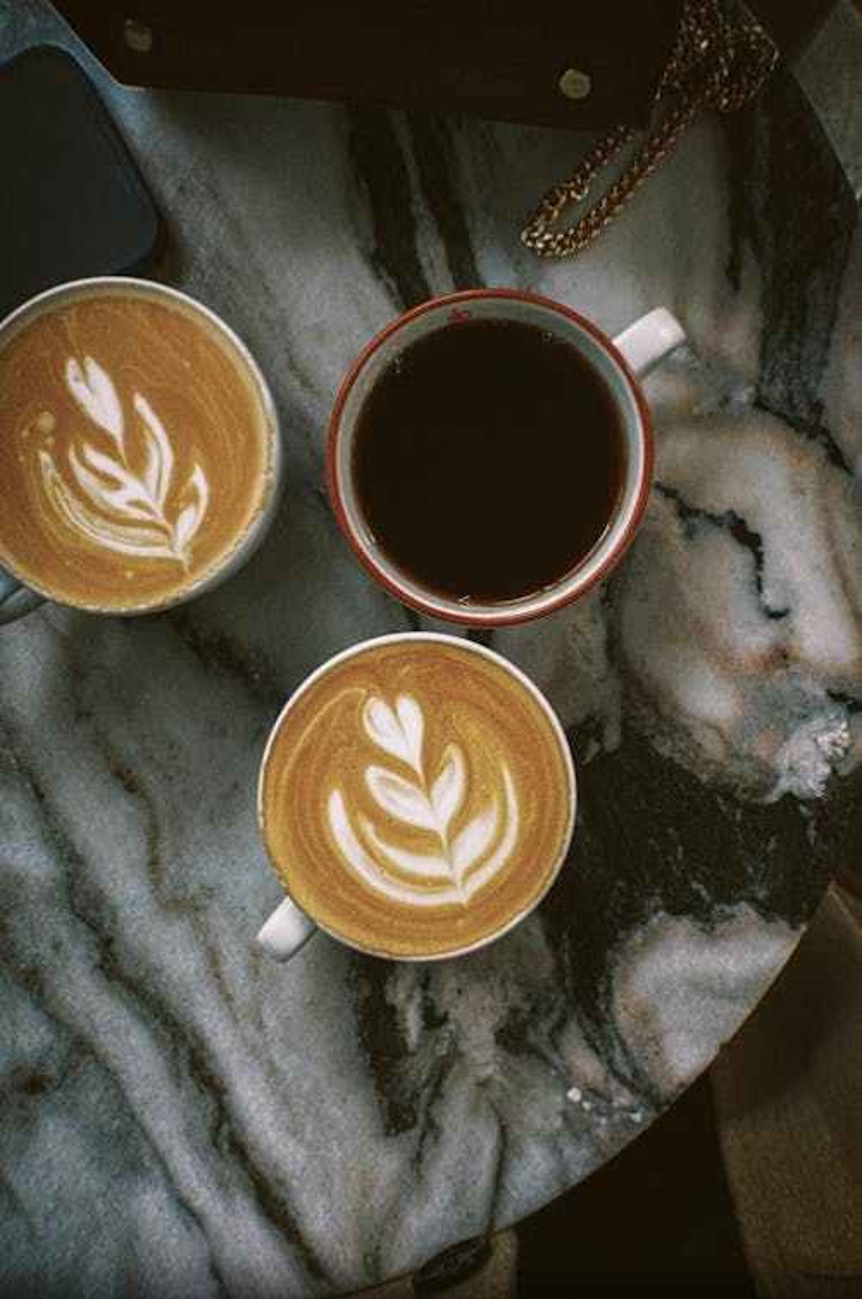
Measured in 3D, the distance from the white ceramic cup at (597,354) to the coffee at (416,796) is 0.132 m.
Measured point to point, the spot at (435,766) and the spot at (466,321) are 0.124 m apart.
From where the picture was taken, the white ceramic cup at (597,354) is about 0.409 m away.
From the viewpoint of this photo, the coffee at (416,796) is 0.418 m away.
